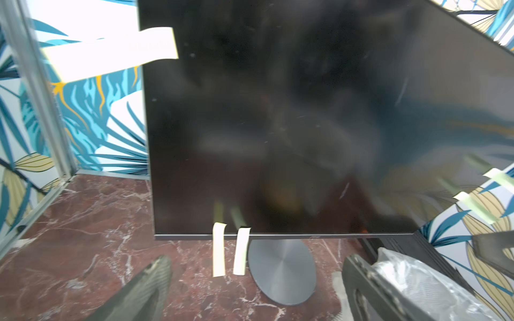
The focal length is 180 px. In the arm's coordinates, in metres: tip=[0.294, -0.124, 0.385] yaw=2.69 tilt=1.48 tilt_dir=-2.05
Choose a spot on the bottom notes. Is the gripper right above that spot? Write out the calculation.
Bottom notes: pixel (218, 250)
Where the gripper would land: below the picture
Offset right in the picture ≈ -0.002 m
Offset up in the picture ≈ 0.116 m
Picture right, in the arm's axes = (cos(yaw), sin(yaw)) = (cos(2.69), sin(2.69)) = (-0.900, 0.436)
Picture up, in the arm's axes = (-sin(yaw), cos(yaw)) = (-0.436, -0.900)
Move = offset right * picture right + offset up * picture up = -0.002 * (-0.900, 0.436) + 0.116 * (-0.436, -0.900) = (-0.049, -0.105) m
Goal = tip + move = (0.294, -0.124) + (-0.049, -0.105) = (0.245, -0.229) m
Distance to move = sqrt((-0.049)^2 + (-0.105)^2) = 0.116 m
Lined up (within 0.02 m)? 0.116 >= 0.02, so no
